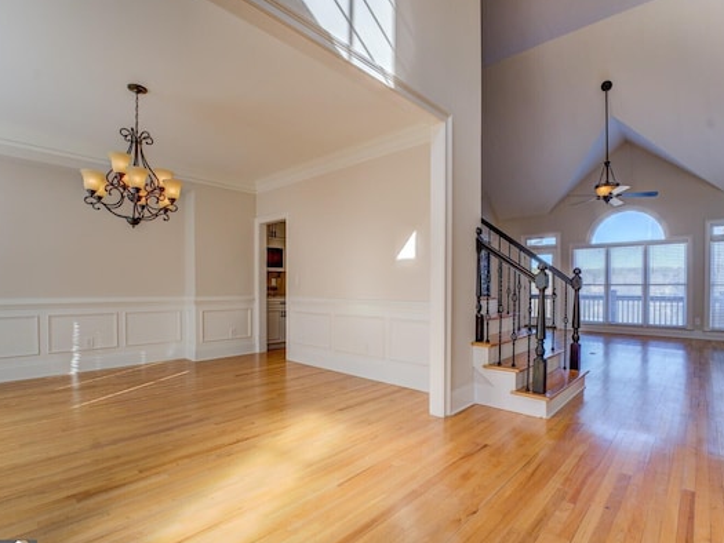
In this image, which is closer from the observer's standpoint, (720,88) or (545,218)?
(720,88)

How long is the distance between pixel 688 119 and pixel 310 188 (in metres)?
6.17

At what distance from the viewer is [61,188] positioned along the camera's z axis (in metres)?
4.89

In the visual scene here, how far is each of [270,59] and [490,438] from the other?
10.4ft

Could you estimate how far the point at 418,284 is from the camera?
155 inches

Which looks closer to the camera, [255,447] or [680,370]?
[255,447]

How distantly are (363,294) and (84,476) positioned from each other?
9.45ft

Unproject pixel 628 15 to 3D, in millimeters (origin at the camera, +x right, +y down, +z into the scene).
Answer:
(3622, -3468, 4846)

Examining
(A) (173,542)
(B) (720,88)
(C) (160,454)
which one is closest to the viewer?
(A) (173,542)

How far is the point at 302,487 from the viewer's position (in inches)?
80.8

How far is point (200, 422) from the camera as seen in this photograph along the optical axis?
3.07 meters

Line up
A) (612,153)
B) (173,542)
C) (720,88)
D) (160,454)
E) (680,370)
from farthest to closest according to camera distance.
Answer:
(612,153) > (720,88) > (680,370) > (160,454) > (173,542)

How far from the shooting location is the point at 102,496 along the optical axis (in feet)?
6.75

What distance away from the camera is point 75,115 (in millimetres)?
3860

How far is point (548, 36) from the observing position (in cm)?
515

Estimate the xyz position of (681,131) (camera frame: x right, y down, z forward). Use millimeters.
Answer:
(5417, -2365, 5946)

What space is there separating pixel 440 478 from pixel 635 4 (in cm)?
606

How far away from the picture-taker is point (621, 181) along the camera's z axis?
7.63 metres

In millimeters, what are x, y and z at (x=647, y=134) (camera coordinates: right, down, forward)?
(5072, -2431, 6284)

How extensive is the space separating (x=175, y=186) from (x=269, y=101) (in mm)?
1270

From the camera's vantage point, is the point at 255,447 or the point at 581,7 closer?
the point at 255,447

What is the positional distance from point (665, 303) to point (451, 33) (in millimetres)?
7080

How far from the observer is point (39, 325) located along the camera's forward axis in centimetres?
468
